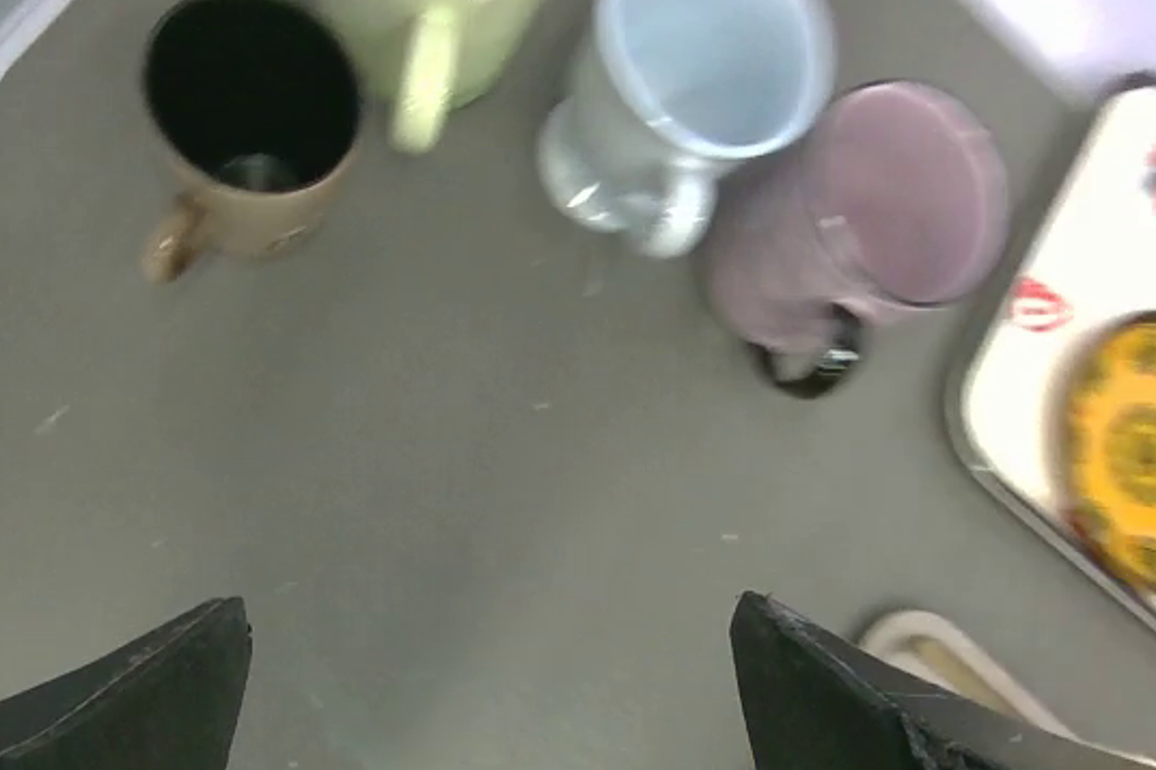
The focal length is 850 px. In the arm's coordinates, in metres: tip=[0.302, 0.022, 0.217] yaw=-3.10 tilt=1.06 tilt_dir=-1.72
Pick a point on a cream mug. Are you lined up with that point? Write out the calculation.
Cream mug: at (430, 50)
Going straight down, the gripper lands at: (340, 635)
Error right in the picture ≈ 0.013 m
Error up in the picture ≈ 0.190 m
Picture right, in the arm's axes = (cos(yaw), sin(yaw)) = (cos(-3.10), sin(-3.10)) = (-0.999, -0.042)
Picture up, in the arm's axes = (-sin(yaw), cos(yaw)) = (0.042, -0.999)
Move = error right × picture right + error up × picture up = 0.013 × (-0.999, -0.042) + 0.190 × (0.042, -0.999) = (-0.005, -0.190) m
Target = tip + move = (0.302, 0.022) + (-0.005, -0.190) = (0.297, -0.168) m
Length of the move = √((-0.005)² + (-0.190)²) = 0.190 m
Lined up (within 0.02 m)? 0.190 ≥ 0.02, so no
